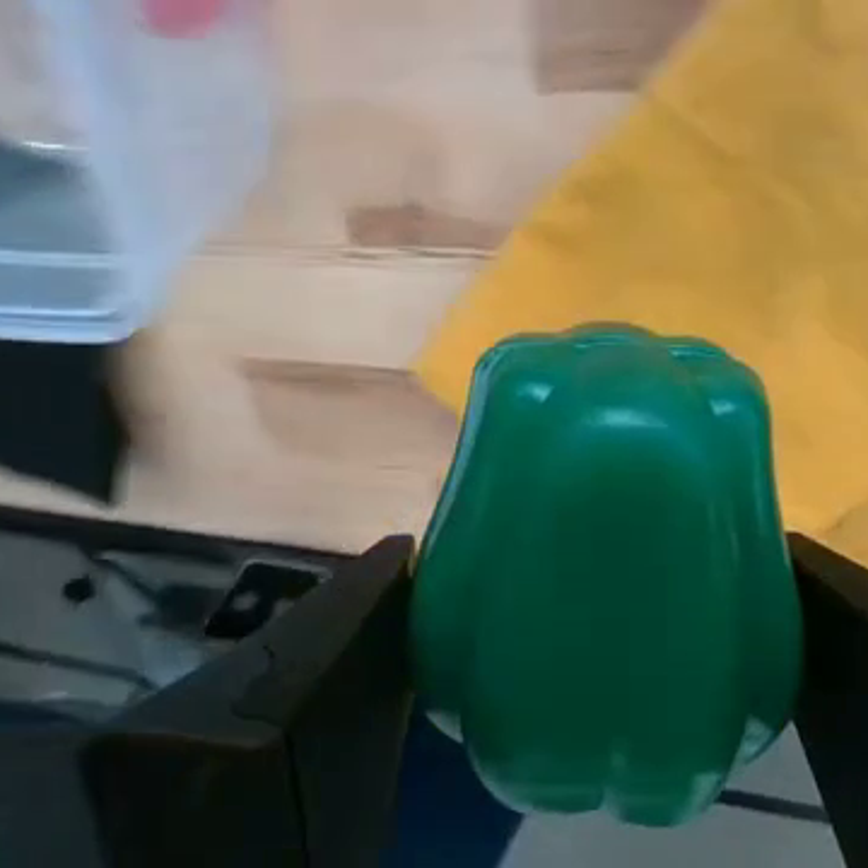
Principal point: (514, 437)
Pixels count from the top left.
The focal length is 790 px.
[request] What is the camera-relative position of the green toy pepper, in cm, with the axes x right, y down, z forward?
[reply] (0.8, 0.9, 7.7)
